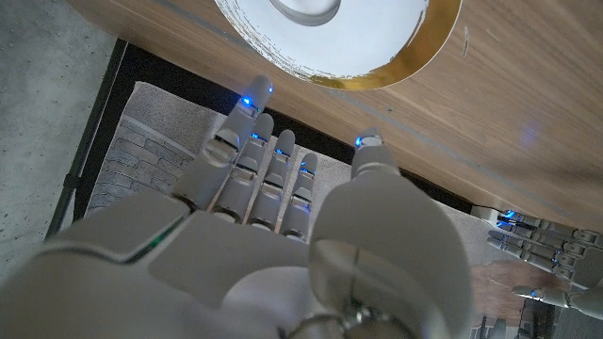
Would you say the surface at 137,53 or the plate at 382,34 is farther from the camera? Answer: The surface at 137,53
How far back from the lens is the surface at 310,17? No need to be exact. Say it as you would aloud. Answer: Twenty-four centimetres
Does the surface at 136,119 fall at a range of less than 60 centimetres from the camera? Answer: Yes
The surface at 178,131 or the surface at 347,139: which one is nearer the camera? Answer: The surface at 178,131
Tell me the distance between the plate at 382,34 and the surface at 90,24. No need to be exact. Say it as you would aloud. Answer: Sixty-six centimetres
